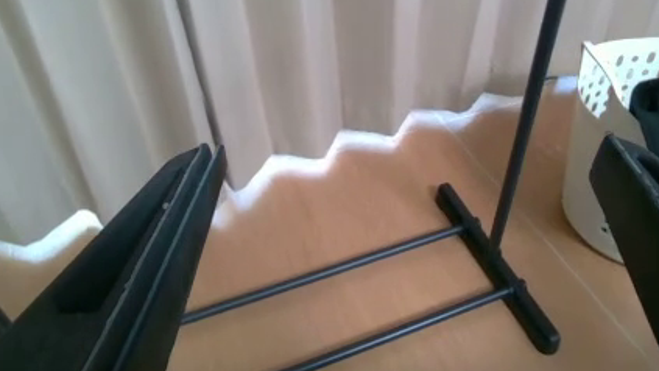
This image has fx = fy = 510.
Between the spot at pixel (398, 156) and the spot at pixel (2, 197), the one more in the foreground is the spot at pixel (2, 197).
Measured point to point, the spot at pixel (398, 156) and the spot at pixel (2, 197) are 80.3 cm apart.
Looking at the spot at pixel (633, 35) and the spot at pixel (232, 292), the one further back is the spot at pixel (633, 35).
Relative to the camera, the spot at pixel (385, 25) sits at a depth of 101.3 cm.
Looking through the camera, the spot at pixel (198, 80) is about 92.6 cm away.
